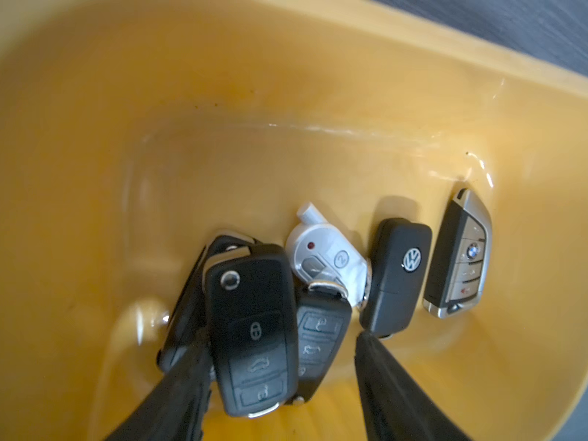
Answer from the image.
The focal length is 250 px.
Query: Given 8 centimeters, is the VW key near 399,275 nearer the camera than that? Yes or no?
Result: no
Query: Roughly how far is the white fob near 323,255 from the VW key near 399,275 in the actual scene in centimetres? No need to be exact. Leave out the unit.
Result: 5
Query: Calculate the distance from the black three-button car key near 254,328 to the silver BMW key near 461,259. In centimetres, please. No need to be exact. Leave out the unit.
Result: 13
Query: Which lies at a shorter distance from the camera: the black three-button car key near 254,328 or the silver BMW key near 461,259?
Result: black three-button car key
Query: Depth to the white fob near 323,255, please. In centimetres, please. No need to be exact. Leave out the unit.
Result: 12
